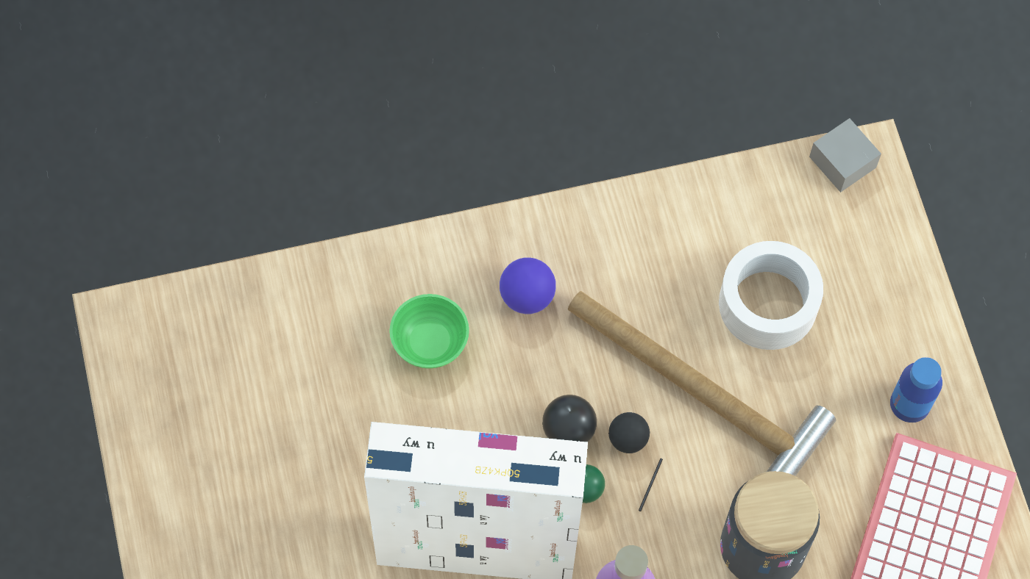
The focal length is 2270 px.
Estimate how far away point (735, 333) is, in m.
2.419
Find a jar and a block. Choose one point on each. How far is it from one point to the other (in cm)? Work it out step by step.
Jar: pixel (769, 527), depth: about 221.3 cm
Block: pixel (844, 155), depth: about 247.5 cm
Difference in the image plane: about 39.4 cm
Depth difference = 247.5 - 221.3 = 26.2 cm
Total distance = sqrt(difference in the image plane^2 + depth difference^2) = sqrt(39.4^2 + 26.2^2) = 47.3 cm
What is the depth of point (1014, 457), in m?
3.303
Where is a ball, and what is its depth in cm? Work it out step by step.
Location: (629, 433)
Opposite edges: (608, 432), (649, 432)
Span in pixels = 649 - 608 = 41 px
Actual span: about 4.2 cm
Depth = focal length * actual span / span in pixels = 2270 * 4.2 / 41 = 232.5 cm
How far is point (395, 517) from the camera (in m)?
2.165
